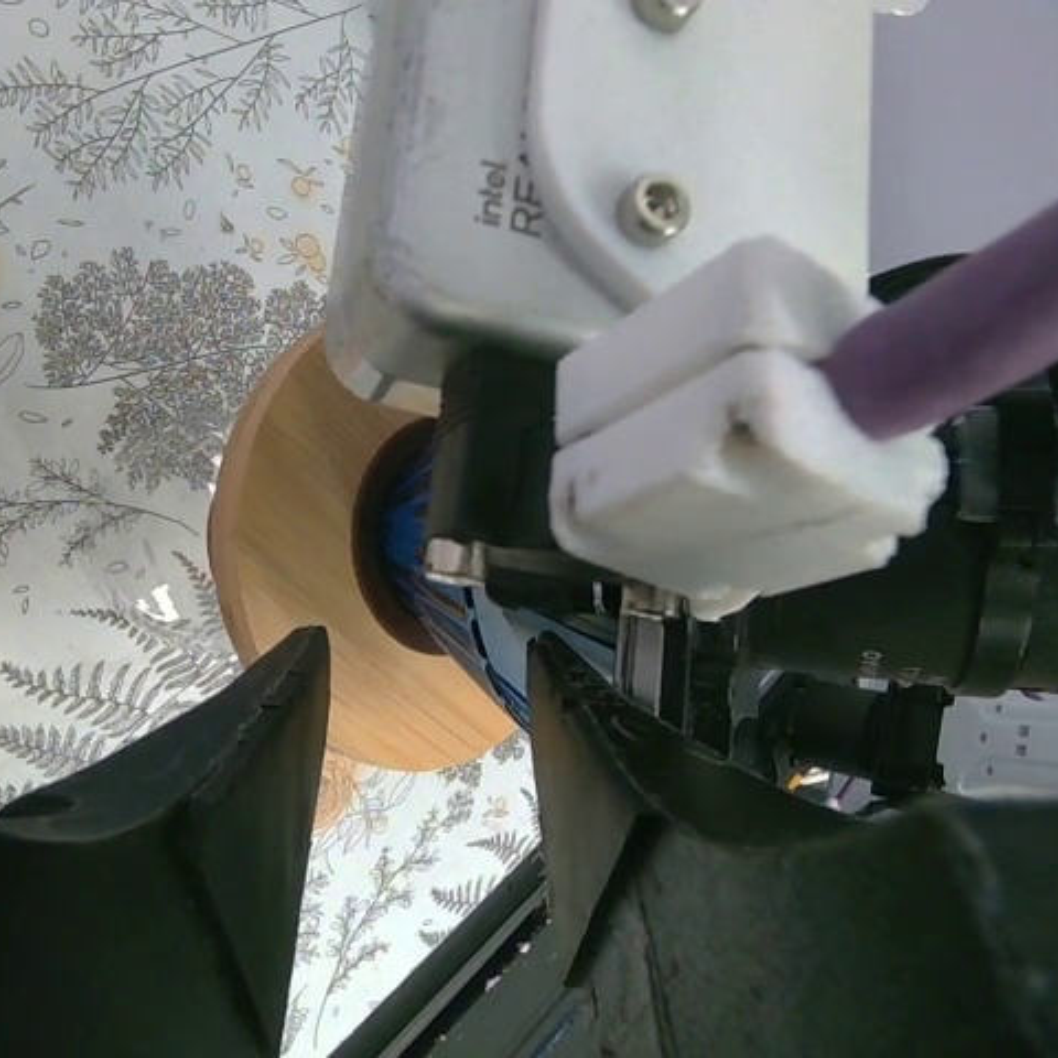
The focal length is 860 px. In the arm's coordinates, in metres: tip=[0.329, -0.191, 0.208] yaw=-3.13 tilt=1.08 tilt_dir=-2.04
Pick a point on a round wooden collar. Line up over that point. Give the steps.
Round wooden collar: at (404, 710)
Spot straight below the gripper: (424, 648)
Offset right in the image: about 0.039 m (measured in the arm's xy plane; from this camera angle, the point appears left of the landing spot)
Offset up in the image: about -0.021 m
Image right, in the arm's axes = (cos(yaw), sin(yaw)) = (cos(-3.13), sin(-3.13)) = (-1.000, -0.012)
Image up, in the arm's axes = (-sin(yaw), cos(yaw)) = (0.012, -1.000)
Move = offset right * image right + offset up * image up = 0.039 * (-1.000, -0.012) + (-0.021) * (0.012, -1.000) = (-0.039, 0.021) m
New position = tip + move = (0.329, -0.191) + (-0.039, 0.021) = (0.290, -0.170) m
Length of the move = sqrt((-0.039)^2 + 0.021^2) = 0.044 m
Lined up before the move (within 0.02 m)? 0.044 >= 0.02, so no
